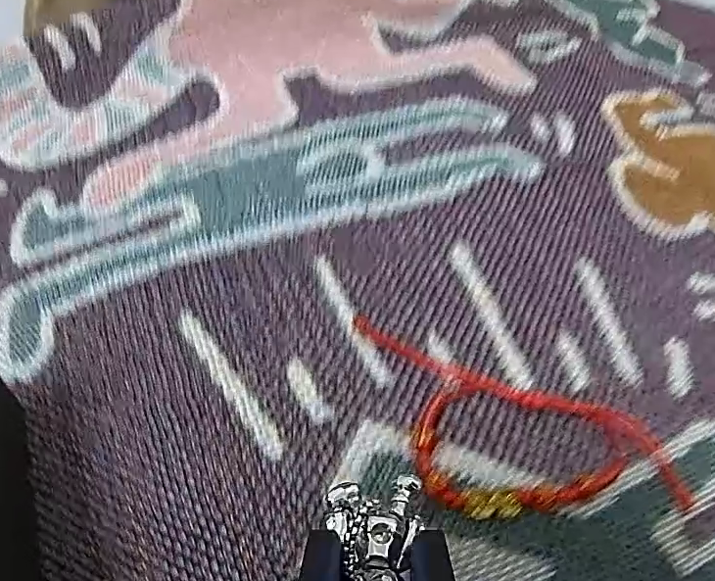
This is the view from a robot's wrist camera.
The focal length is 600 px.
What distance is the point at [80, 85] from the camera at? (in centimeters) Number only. 28.7
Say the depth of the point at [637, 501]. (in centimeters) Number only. 15.3
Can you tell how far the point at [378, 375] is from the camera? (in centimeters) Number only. 17.9
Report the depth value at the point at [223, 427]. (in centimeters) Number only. 16.6
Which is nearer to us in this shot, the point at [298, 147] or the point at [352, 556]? point at [352, 556]
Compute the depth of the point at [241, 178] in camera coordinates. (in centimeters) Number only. 23.9
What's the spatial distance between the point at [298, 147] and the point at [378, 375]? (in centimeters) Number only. 11.9
